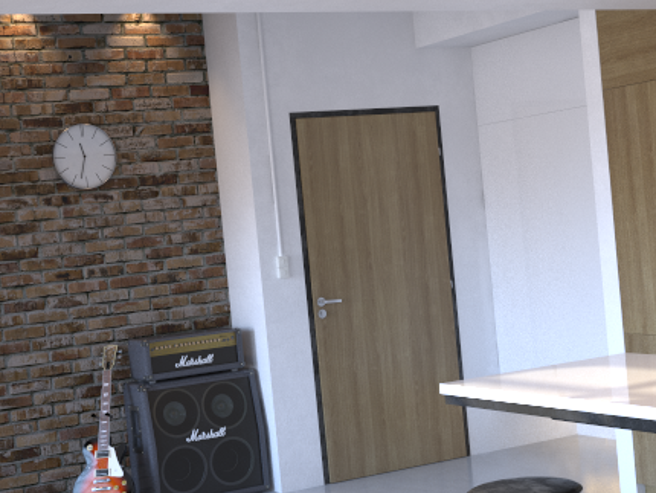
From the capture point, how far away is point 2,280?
24.1 ft

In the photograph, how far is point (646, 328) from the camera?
6277mm

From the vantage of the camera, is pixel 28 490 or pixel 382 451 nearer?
pixel 28 490

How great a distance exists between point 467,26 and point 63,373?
2961 mm

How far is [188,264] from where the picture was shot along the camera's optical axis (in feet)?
25.8

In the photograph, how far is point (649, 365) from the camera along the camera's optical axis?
4546 millimetres

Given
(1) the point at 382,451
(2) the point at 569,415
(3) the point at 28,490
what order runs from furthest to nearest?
(1) the point at 382,451 → (3) the point at 28,490 → (2) the point at 569,415

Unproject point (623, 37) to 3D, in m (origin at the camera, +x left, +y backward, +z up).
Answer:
(-1.36, -6.24, 0.96)

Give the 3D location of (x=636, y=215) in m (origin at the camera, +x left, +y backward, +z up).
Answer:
(-1.44, -6.26, 0.14)

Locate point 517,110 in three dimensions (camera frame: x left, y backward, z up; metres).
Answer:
(-1.11, -7.90, 0.79)

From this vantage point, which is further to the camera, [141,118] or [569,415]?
[141,118]

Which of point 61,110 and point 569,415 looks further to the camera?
point 61,110

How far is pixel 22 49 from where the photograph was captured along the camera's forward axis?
7.43 meters

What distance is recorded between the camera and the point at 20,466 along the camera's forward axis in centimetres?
736

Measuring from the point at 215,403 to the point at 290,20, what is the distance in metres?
2.20

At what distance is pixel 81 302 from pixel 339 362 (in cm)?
149

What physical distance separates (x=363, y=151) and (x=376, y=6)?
297cm

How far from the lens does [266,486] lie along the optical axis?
25.0 ft

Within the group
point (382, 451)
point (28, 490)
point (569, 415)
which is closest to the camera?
point (569, 415)

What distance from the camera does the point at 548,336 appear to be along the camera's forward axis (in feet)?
25.7

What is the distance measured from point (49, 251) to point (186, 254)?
31.8 inches

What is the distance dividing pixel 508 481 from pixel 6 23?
439 cm

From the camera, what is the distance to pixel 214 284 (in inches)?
312
